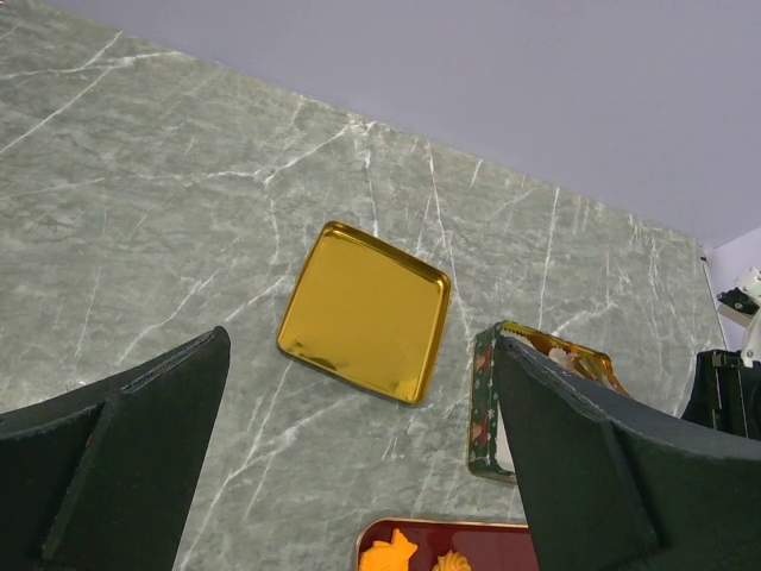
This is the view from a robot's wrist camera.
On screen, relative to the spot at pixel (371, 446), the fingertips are higher.
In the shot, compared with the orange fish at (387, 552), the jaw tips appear higher.
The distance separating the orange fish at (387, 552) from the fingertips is 358 millimeters.
